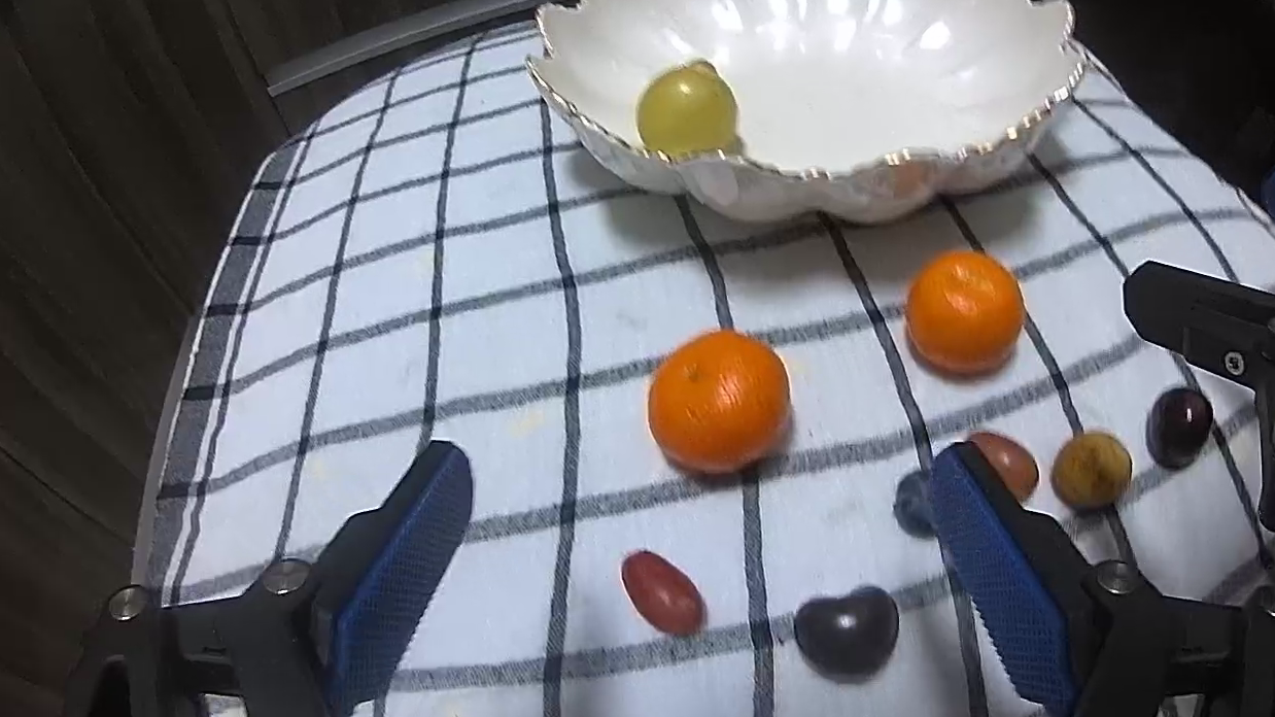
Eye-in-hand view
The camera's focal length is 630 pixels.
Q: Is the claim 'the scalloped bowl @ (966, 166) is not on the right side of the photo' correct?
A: No
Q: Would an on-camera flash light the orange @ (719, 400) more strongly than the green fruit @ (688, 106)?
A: Yes
